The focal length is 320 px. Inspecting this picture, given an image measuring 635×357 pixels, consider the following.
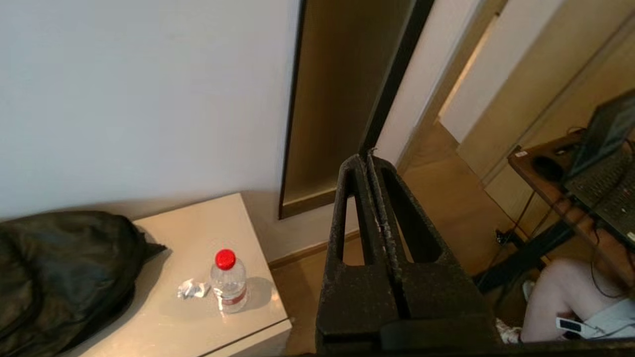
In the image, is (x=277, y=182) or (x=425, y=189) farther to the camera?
(x=425, y=189)

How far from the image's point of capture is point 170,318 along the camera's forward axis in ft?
2.20

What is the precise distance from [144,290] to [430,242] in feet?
2.49

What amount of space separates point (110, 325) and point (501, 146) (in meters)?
2.26

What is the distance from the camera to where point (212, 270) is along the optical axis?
22.84 inches

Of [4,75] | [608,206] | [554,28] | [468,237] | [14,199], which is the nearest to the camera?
[4,75]

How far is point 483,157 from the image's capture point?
7.437 feet

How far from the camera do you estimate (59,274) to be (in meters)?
0.59

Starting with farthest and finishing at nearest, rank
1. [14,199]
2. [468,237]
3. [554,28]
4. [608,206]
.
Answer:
[468,237]
[554,28]
[608,206]
[14,199]

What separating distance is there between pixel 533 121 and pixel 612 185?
1.16 meters

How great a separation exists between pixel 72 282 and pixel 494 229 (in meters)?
2.20

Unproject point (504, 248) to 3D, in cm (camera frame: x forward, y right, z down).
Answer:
(200.2, 117.2, 42.6)

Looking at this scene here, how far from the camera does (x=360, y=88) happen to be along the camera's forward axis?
827 mm

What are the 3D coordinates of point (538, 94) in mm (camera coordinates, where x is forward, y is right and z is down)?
(1763, 1226, -484)

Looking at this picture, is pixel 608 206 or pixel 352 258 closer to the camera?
pixel 608 206

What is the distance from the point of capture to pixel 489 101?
2072 millimetres

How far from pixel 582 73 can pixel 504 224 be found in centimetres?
100.9

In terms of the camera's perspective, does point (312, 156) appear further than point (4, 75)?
Yes

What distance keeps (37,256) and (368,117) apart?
846 mm

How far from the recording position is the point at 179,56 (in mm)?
526

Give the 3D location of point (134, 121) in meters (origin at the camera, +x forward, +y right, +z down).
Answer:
(0.584, -0.340, -0.111)

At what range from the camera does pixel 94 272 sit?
0.60 meters

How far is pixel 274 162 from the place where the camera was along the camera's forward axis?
2.897 ft
